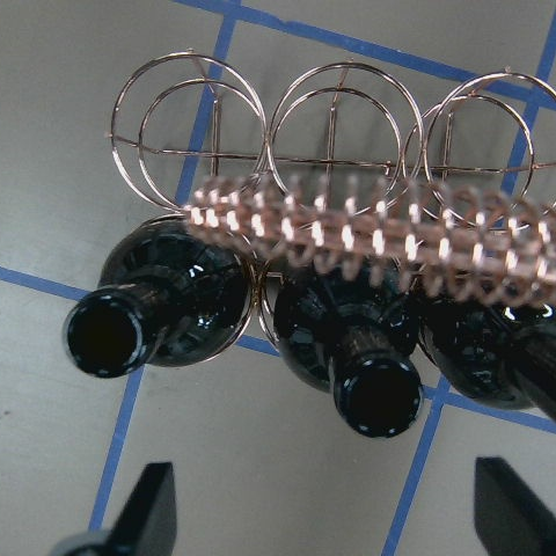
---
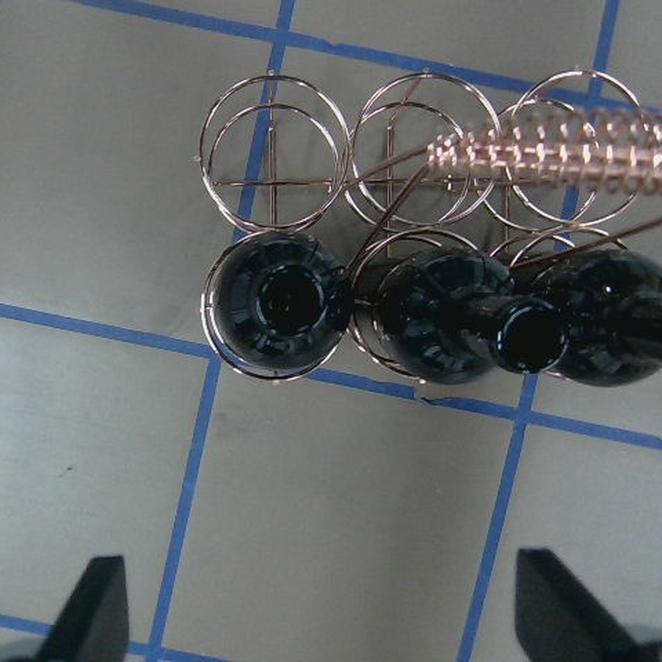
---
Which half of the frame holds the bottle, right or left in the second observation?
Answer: Right
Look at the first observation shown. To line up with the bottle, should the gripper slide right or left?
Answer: Left
